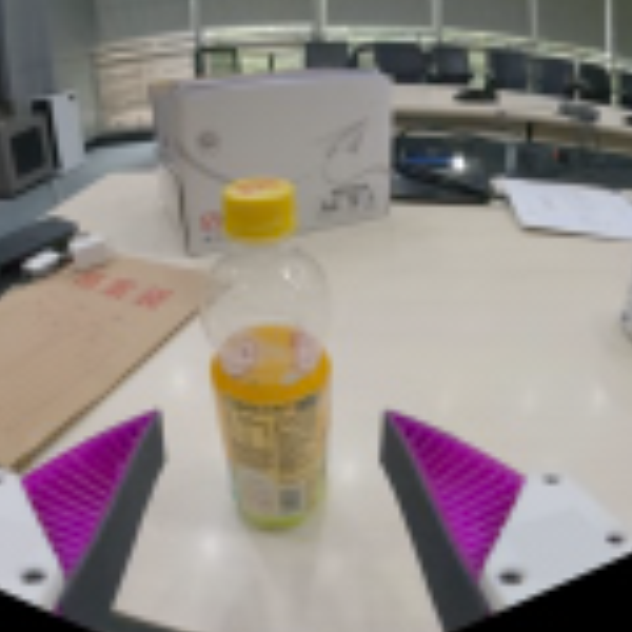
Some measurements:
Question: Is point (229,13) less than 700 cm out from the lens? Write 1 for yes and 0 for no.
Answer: 1

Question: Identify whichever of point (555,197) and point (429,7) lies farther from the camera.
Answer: That would be point (429,7).

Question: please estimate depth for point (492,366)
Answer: The camera is 40.7 cm from point (492,366).

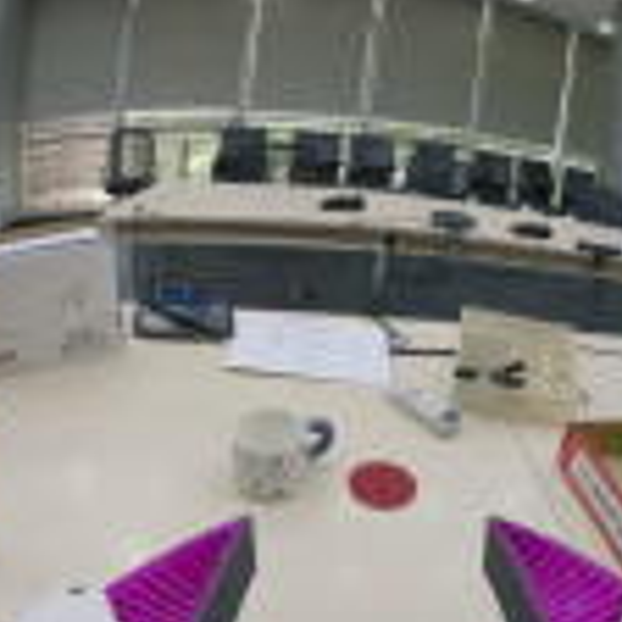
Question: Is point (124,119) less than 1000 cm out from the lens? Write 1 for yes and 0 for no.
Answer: 1

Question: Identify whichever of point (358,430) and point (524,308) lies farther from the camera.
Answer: That would be point (524,308).

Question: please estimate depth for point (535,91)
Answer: The camera is 541.6 cm from point (535,91).

